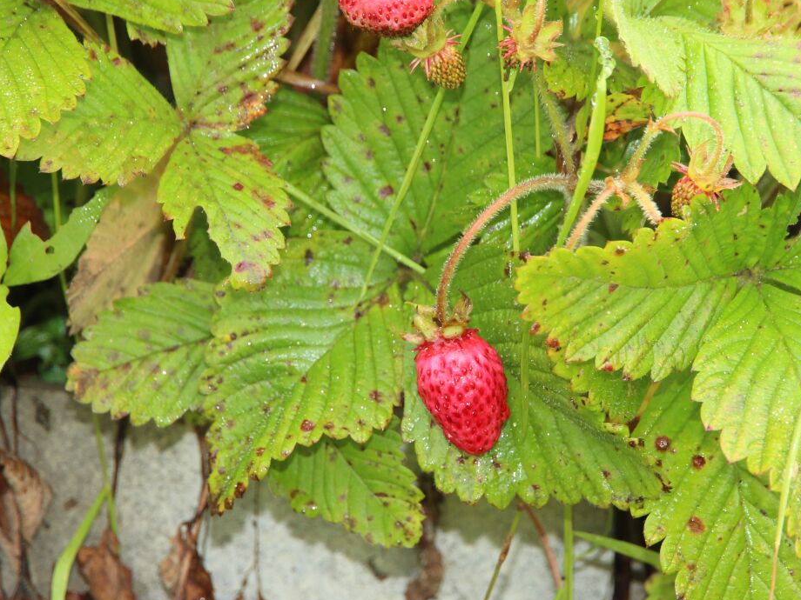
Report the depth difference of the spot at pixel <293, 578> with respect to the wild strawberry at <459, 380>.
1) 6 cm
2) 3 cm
1
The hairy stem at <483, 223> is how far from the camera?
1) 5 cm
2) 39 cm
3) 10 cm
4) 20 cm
4
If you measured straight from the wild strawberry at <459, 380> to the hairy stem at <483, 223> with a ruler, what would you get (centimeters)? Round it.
2 cm
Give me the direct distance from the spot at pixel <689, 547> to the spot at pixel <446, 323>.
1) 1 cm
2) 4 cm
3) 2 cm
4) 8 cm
2
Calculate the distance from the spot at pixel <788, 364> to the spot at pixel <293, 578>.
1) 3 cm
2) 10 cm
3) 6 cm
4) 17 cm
2
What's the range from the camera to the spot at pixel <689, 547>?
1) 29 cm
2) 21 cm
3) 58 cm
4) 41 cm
2
